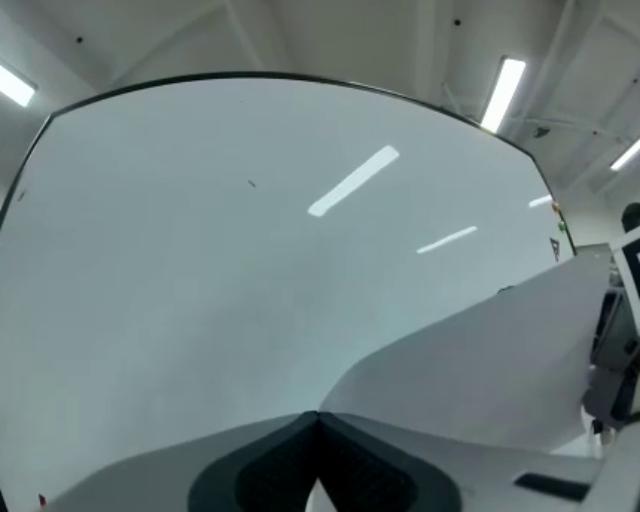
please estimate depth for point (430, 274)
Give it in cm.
25.9cm
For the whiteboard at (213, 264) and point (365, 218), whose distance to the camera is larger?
Point (365, 218)
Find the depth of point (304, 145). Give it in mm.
300mm
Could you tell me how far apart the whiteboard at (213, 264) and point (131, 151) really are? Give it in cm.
21.9cm
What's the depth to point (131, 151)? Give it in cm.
24.7cm
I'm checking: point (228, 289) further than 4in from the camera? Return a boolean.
True
